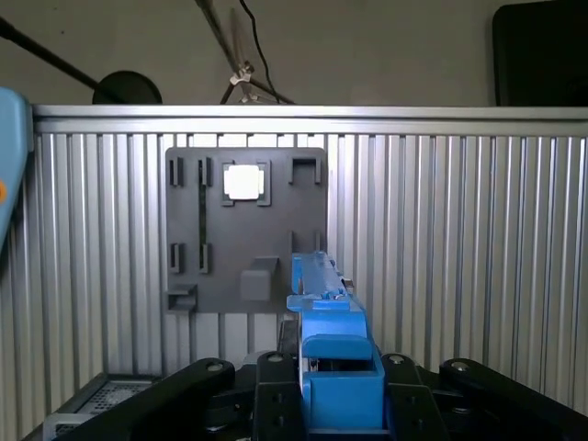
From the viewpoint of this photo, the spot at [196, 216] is forty-seven centimetres away.
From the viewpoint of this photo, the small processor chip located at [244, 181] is forty-six centimetres away.
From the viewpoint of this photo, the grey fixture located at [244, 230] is forty-seven centimetres away.
